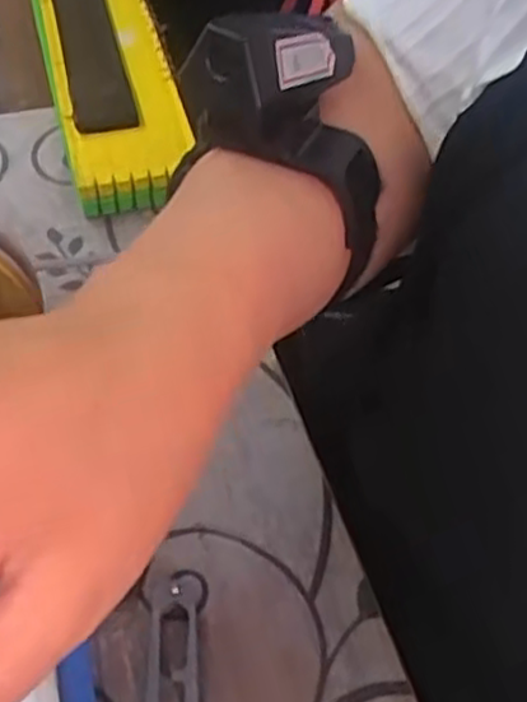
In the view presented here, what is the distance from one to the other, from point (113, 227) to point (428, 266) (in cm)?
24.1

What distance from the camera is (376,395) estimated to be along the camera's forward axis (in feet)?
1.449

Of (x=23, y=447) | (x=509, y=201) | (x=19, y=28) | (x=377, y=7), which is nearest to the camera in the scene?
(x=23, y=447)

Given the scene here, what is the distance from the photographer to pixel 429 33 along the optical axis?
0.323 metres

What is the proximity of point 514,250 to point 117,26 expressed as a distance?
0.401 metres

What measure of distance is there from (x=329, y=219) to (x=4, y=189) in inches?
12.24

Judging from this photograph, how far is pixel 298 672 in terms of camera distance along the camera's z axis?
0.352m

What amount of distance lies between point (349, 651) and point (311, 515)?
0.066 m

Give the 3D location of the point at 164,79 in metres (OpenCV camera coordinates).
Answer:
(-0.067, -0.183, 0.578)

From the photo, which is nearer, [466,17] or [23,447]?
[23,447]

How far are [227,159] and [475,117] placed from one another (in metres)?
0.090

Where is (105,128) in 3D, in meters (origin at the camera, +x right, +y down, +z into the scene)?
(-0.102, -0.144, 0.552)

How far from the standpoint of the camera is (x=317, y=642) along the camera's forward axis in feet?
1.182

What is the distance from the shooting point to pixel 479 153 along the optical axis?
1.026ft

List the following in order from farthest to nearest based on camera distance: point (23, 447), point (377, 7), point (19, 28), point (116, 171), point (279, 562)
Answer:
1. point (19, 28)
2. point (116, 171)
3. point (279, 562)
4. point (377, 7)
5. point (23, 447)

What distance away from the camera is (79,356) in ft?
0.690

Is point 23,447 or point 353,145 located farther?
point 353,145

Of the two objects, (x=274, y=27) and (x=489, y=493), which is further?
(x=489, y=493)

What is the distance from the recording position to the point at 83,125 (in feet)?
1.792

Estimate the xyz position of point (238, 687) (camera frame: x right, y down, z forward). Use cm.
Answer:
(-1.0, 13.5, 34.7)

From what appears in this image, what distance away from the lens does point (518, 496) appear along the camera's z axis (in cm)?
34.5

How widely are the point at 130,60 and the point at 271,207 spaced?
360 mm

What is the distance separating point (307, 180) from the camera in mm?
301
